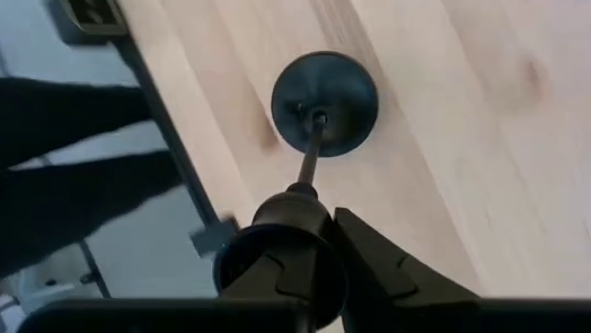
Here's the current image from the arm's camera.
[request] Depth of point (x=103, y=5) from the viewer?
[reply] The estimated depth of point (x=103, y=5) from the camera is 303 millimeters.
[request] Tell me the distance from the viewpoint to point (x=185, y=215).
[reply] The distance between the lens and point (x=185, y=215) is 1501 millimeters.
[request] camera to point (x=19, y=27) distance pls
[reply] The picture puts point (x=19, y=27) at a depth of 1703 millimeters.
[request] Measure point (x=103, y=5) to point (x=439, y=219), straight line.
[reply] The real-world distance between point (x=103, y=5) and point (x=439, y=219) is approximately 318 millimeters.
